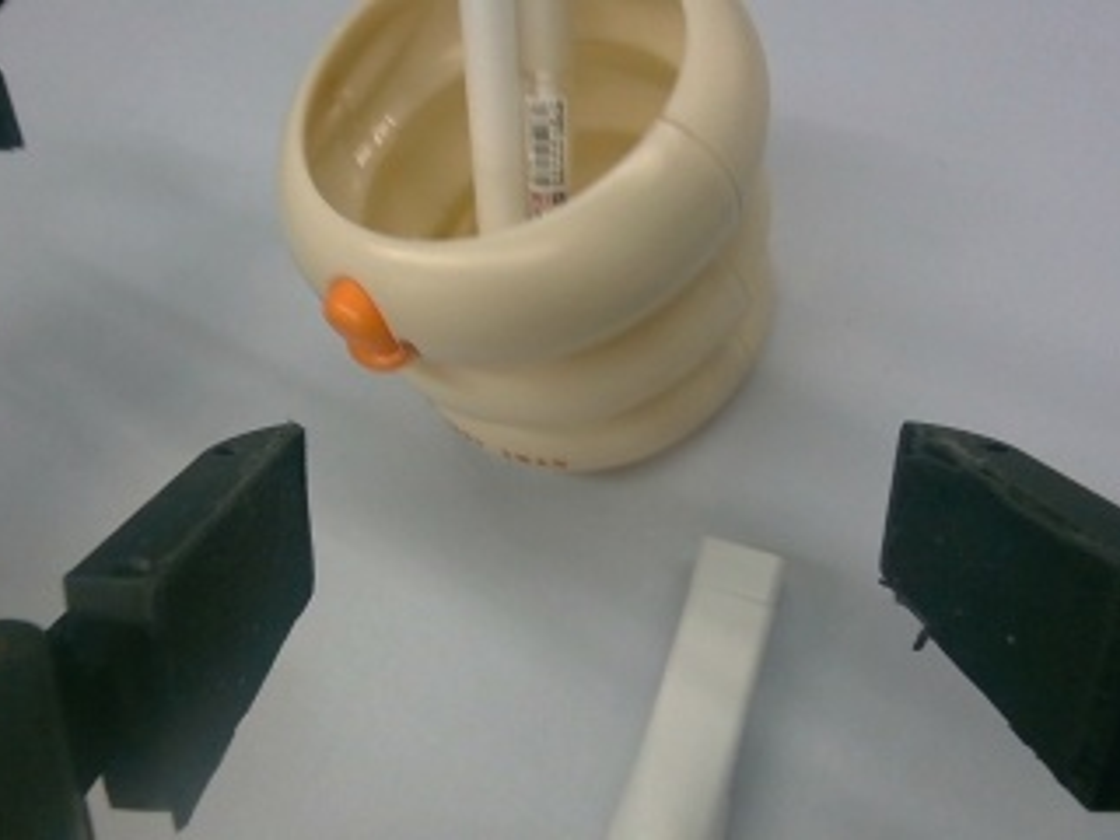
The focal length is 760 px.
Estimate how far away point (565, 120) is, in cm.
16.7
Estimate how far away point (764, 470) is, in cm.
19.9
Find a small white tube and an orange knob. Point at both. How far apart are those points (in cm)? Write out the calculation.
Small white tube: pixel (673, 799), depth ~ 15.8 cm
Orange knob: pixel (351, 309), depth ~ 13.8 cm
Offset in the image plane ~ 11.7 cm
Depth offset = 15.8 - 13.8 = 2.0 cm
Straight-line distance = sqrt(offset in the image plane**2 + depth offset**2) = sqrt(11.7**2 + 2.0**2) = 11.9 cm
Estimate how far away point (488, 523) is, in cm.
21.6
